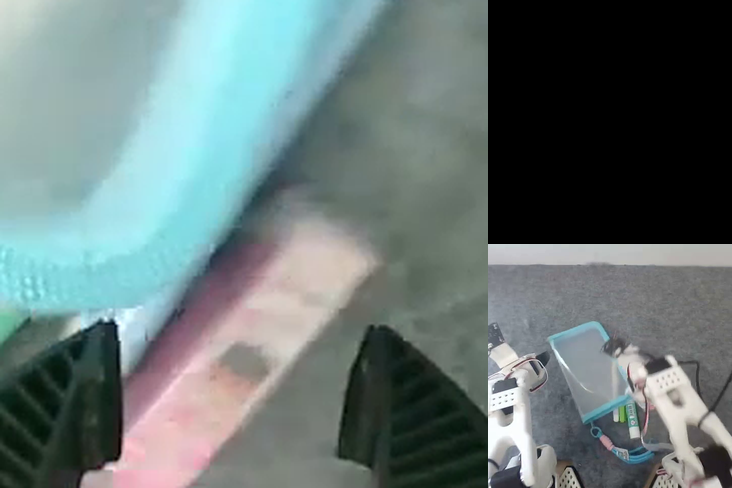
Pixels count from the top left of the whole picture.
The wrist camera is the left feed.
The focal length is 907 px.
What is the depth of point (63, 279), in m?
0.14
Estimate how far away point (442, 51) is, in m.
0.15
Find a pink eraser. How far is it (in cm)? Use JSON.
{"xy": [238, 370], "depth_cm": 15.2}
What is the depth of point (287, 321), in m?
0.15
